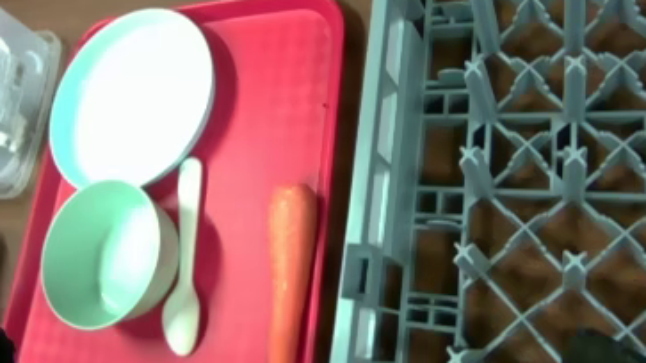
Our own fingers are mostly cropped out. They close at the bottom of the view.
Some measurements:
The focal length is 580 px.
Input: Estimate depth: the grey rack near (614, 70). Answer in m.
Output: 0.353 metres
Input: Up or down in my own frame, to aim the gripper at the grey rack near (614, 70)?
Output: down
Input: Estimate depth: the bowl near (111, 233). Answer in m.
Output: 0.501 metres
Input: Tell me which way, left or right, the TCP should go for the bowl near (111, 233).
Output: left
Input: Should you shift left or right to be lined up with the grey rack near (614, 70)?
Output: right
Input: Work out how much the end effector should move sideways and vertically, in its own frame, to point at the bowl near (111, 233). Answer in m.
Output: left 0.154 metres, then down 0.209 metres
